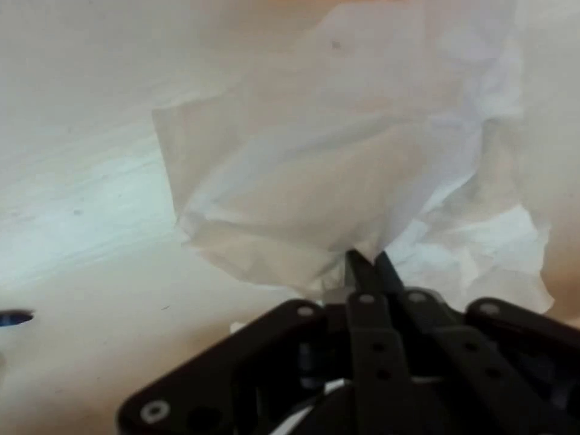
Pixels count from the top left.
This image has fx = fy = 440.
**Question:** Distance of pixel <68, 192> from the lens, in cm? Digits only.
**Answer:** 25

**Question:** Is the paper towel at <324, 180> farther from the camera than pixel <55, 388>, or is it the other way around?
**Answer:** pixel <55, 388>

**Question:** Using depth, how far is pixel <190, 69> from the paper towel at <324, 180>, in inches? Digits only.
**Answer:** 4

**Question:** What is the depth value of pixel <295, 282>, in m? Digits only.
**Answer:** 0.17

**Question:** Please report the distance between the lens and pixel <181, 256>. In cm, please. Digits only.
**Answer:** 29

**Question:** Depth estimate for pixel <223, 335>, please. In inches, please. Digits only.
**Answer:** 13

